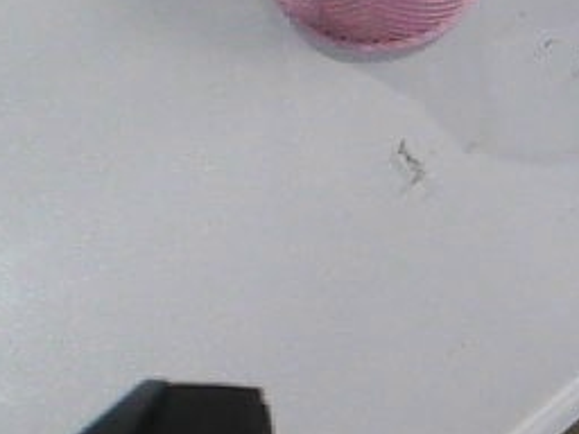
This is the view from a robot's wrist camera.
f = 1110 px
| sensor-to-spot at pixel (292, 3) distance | 39 centimeters |
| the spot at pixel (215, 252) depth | 37 centimeters |
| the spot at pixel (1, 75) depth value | 41 centimeters |
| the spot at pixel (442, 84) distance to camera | 39 centimeters |
